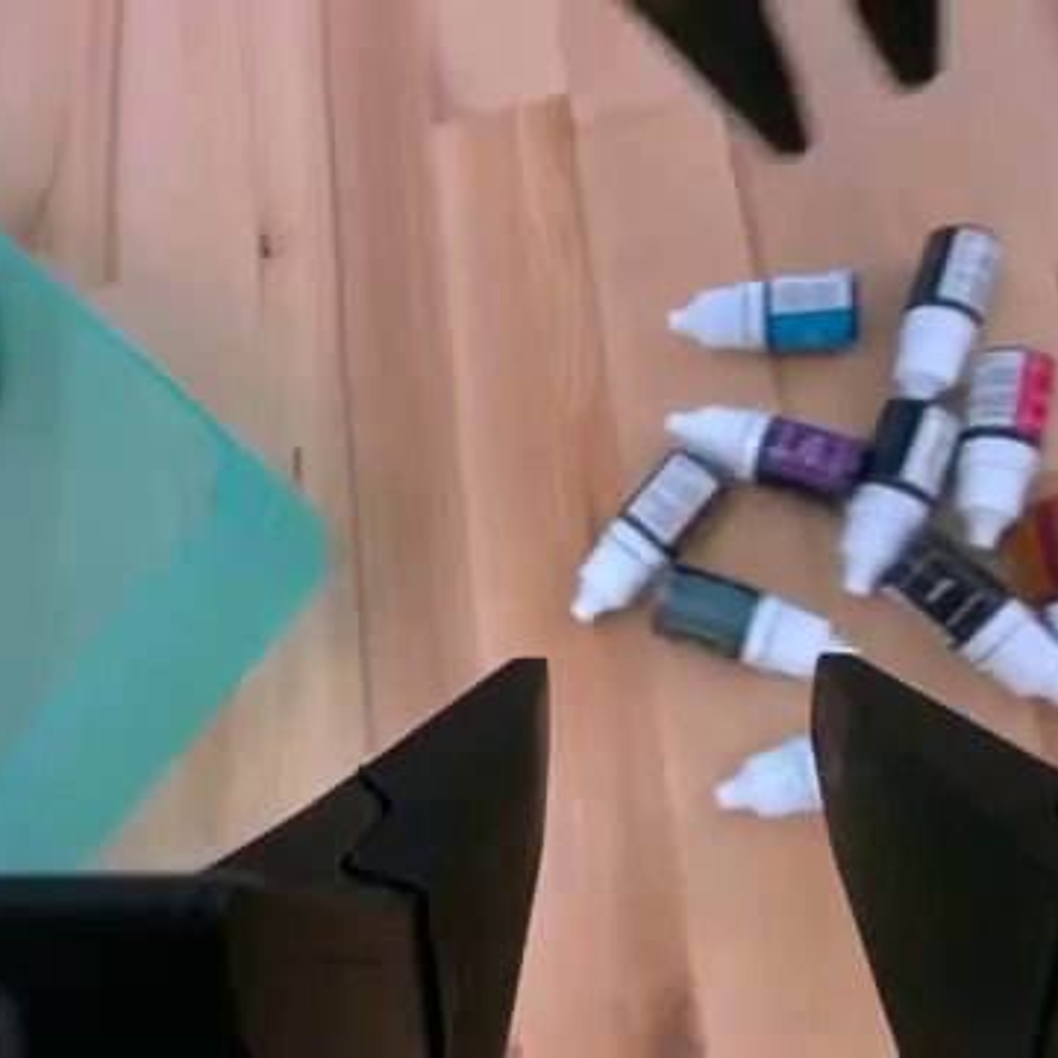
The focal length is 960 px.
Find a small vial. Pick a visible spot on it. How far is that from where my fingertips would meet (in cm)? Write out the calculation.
Where the fingertips would meet: at (688, 704), depth ≈ 11.0 cm
Small vial: at (715, 615), depth ≈ 22.3 cm
Forward = object depth - fingertip depth = 22.3 - 11.0 = 11.3 cm
Right of the fingertips ≈ 1.7 cm
Down from the fingertips ≈ -0.1 cm
Straight-line distance = √(forward² + right² + down²) = √(11.3² + 1.7² + (-0.1)²) = 11.4 cm
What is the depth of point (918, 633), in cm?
23.0
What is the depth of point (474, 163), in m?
0.29
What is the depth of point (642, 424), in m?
0.26
